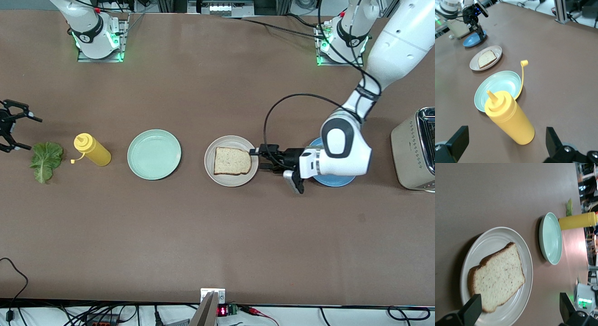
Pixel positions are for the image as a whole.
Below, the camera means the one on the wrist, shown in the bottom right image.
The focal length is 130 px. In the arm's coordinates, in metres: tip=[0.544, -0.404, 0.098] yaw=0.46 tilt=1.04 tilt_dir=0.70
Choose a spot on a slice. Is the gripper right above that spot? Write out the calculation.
Slice: pixel (498, 276)
Where the gripper would land: (475, 288)
Gap right in the image ≈ 0.053 m
Gap up in the image ≈ 0.014 m
Image right, in the arm's axes = (cos(yaw), sin(yaw)) = (cos(0.46), sin(0.46)) = (0.896, 0.444)
Image up, in the arm's axes = (-sin(yaw), cos(yaw)) = (-0.444, 0.896)
Move = gap right × image right + gap up × image up = 0.053 × (0.896, 0.444) + 0.014 × (-0.444, 0.896) = (0.041, 0.036) m
New position = tip + move = (0.544, -0.404) + (0.041, 0.036) = (0.585, -0.368) m
Distance to move = √(0.041² + 0.036²) = 0.055 m
Lined up (within 0.02 m)? 0.055 ≥ 0.02, so no
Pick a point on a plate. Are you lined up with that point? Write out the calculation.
Plate: pixel (528, 261)
Where the gripper would land: (475, 288)
Gap right in the image ≈ 0.162 m
Gap up in the image ≈ 0.043 m
Image right, in the arm's axes = (cos(yaw), sin(yaw)) = (cos(0.46), sin(0.46)) = (0.896, 0.444)
Image up, in the arm's axes = (-sin(yaw), cos(yaw)) = (-0.444, 0.896)
Move = gap right × image right + gap up × image up = 0.162 × (0.896, 0.444) + 0.043 × (-0.444, 0.896) = (0.126, 0.110) m
New position = tip + move = (0.544, -0.404) + (0.126, 0.110) = (0.670, -0.294) m
Distance to move = √(0.126² + 0.110²) = 0.167 m
Lined up (within 0.02 m)? 0.167 ≥ 0.02, so no
